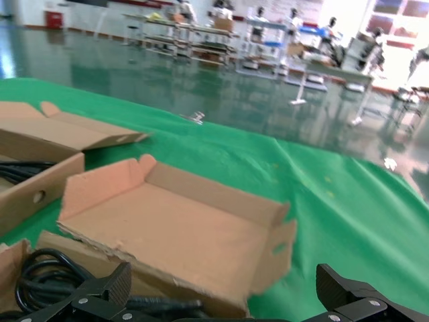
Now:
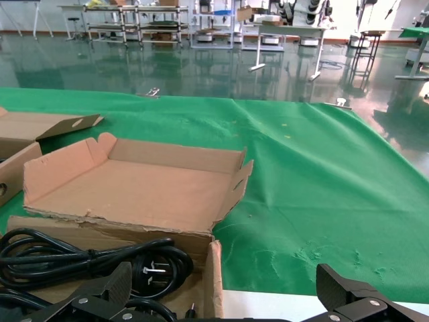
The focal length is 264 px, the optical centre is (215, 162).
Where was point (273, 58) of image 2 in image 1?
[315, 95]
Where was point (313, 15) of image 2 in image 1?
[364, 62]
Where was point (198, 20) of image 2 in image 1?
[247, 47]
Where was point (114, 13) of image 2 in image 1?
[170, 28]
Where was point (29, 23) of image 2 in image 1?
[94, 25]
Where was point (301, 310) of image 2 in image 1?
out of view
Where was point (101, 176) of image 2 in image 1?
[136, 202]
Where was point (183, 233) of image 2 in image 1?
[215, 298]
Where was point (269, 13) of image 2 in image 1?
[319, 53]
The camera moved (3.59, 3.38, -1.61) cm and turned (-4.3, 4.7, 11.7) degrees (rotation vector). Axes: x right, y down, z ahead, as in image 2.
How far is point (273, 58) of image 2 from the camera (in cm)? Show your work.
Match in image 1: (315, 95)
Lens distortion: small
Corrected for the turn = (315, 95) rotated by (4.3, -4.7, -11.7) degrees = (276, 59)
Parallax in x = 276 - 273 = 3 px, too small to triangulate
Depth ≈ 391.7 cm
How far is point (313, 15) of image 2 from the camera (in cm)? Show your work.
Match in image 1: (364, 62)
Lens distortion: small
Corrected for the turn = (364, 62) rotated by (4.3, -4.7, -11.7) degrees = (317, 17)
Parallax in x = 317 - 313 = 4 px, too small to triangulate
Depth ≈ 257.1 cm
